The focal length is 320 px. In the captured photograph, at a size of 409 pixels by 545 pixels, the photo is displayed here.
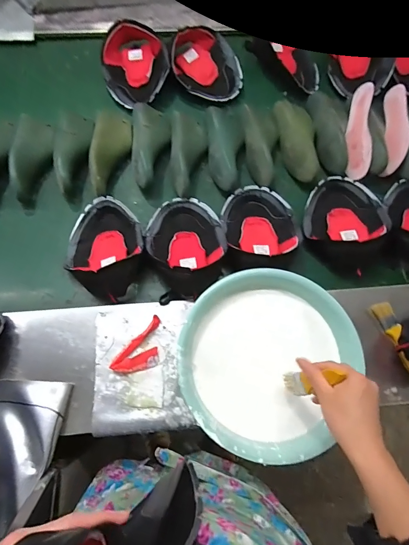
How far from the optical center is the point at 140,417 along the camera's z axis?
0.615 metres

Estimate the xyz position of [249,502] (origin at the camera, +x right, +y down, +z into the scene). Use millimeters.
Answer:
(69, 354, 499)

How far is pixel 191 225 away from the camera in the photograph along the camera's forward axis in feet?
2.437

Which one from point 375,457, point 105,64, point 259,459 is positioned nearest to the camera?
point 375,457

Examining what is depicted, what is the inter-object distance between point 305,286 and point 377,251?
230 millimetres

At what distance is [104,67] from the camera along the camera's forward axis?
2.830ft

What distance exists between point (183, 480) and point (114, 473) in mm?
303

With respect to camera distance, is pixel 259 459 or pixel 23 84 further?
pixel 23 84

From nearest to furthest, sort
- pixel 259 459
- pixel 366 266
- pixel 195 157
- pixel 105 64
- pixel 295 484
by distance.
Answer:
pixel 259 459, pixel 366 266, pixel 195 157, pixel 105 64, pixel 295 484

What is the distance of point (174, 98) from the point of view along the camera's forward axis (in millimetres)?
866

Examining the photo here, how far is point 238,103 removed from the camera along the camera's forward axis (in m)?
0.883

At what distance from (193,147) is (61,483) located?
741mm

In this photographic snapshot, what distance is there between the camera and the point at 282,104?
81.5cm

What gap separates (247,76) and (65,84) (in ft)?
1.684

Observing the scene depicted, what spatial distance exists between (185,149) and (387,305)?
557mm

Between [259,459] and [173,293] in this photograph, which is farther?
[173,293]

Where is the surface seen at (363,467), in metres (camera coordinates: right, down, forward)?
(0.172, 0.211, 0.351)

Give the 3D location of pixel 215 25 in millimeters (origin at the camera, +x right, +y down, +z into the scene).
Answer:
(30, -686, 900)

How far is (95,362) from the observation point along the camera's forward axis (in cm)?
63.8

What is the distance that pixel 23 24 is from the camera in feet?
2.954

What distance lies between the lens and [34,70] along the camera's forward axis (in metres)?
0.916

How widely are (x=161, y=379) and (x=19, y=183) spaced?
543 mm

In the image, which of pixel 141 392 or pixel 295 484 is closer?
pixel 141 392
